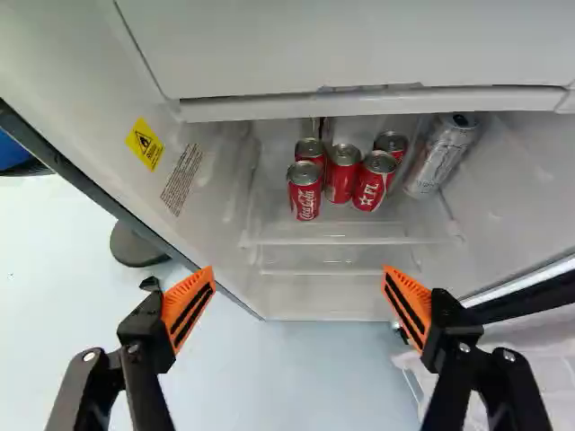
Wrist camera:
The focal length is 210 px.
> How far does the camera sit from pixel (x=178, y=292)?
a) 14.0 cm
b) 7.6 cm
a)
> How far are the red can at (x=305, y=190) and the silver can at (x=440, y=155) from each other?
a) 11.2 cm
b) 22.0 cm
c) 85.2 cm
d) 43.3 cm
b)
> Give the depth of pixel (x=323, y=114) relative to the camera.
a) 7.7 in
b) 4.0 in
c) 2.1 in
a)
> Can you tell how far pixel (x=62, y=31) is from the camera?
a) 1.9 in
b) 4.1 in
b)
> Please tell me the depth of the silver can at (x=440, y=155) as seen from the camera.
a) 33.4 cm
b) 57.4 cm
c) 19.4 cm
a)
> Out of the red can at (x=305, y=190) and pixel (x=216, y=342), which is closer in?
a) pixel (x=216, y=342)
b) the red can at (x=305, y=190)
b)
